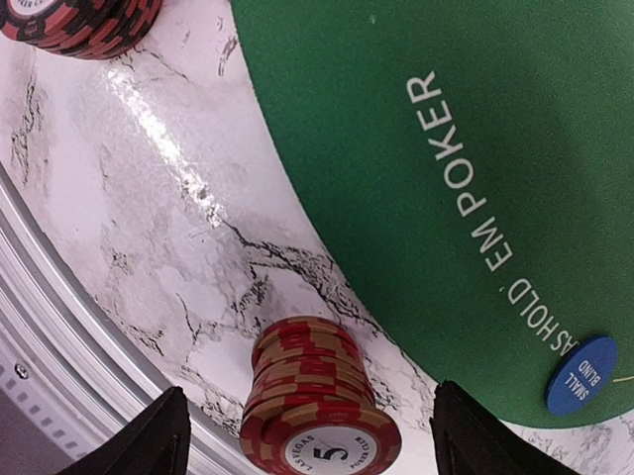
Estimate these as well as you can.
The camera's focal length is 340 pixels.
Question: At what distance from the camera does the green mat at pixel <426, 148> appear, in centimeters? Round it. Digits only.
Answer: 10

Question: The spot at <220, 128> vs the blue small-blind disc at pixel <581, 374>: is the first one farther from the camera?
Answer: nope

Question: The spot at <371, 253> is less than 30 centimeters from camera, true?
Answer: yep

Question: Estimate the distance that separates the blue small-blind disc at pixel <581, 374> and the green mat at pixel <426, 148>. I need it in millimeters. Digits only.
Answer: 139

